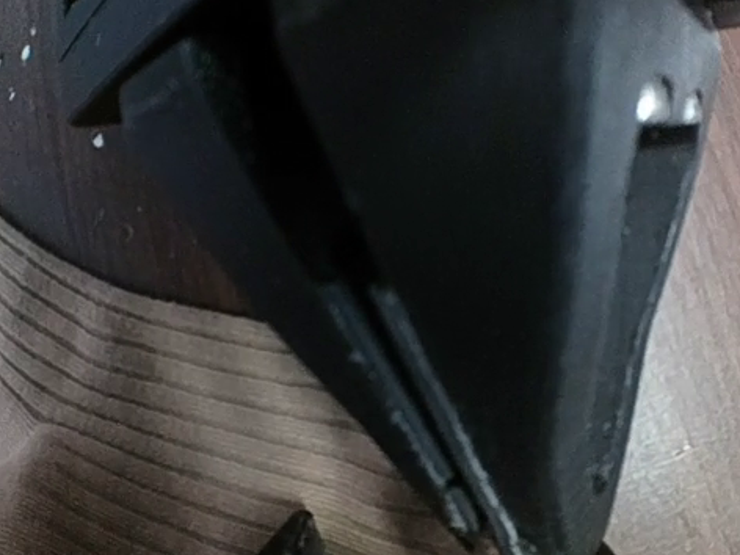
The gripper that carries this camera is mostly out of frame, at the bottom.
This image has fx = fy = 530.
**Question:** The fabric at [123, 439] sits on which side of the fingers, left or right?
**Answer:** It's left for the fabric at [123, 439].

